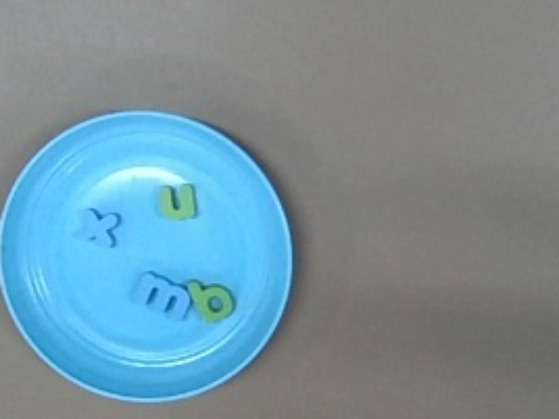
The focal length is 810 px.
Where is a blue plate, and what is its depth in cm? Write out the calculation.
Location: (142, 236)
Edges: (144, 113), (144, 401)
Size in the image = 401 − 113 = 288 px
Actual size ≈ 19.7 cm
Depth = focal length × actual size / size in the image = 810 × 19.7 / 288 = 55.4 cm
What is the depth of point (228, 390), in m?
0.580
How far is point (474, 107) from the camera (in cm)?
54.6
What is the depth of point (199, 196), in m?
0.558
